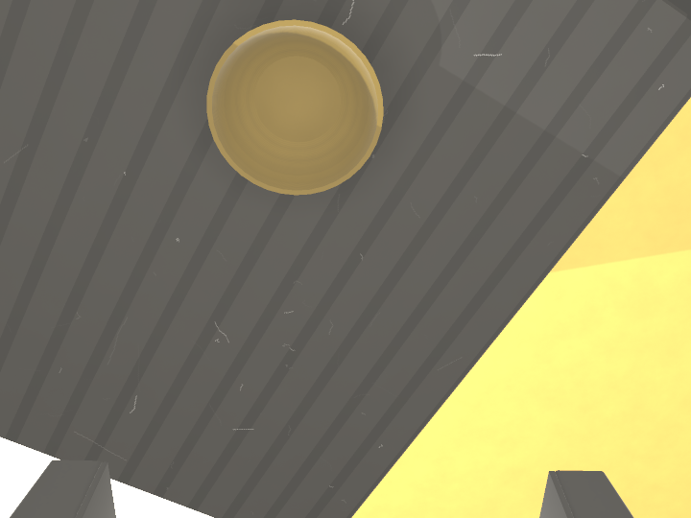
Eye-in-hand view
Looking at this photo, would you say the spot at (483, 485) is nearer to the camera than the spot at (123, 233)? -> no
Calculate the distance from the spot at (283, 450) to the bowl at (295, 107). -> 11.2 inches
The bowl at (295, 107) or the spot at (597, 353): which one is nearer the camera? -> the bowl at (295, 107)
Tell me which of the spot at (539, 456) and the spot at (283, 450) sits nearer to the lens. -> the spot at (283, 450)
Work out how far the spot at (125, 241) is from the camera's viewpoint. -> 17.9 inches
